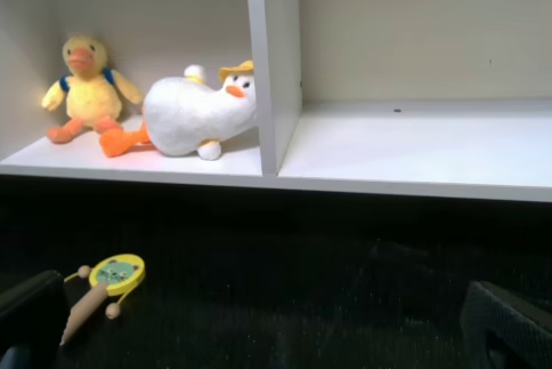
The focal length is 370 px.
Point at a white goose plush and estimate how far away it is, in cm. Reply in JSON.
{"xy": [197, 115], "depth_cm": 34.3}
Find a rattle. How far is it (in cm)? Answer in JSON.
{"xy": [116, 273], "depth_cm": 34.1}
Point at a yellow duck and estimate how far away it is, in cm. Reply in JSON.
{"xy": [89, 87], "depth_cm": 44.8}
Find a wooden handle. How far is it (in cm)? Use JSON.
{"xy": [96, 295], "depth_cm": 31.6}
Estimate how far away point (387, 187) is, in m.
0.297
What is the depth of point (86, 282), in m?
0.347
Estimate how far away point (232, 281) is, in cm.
33.6
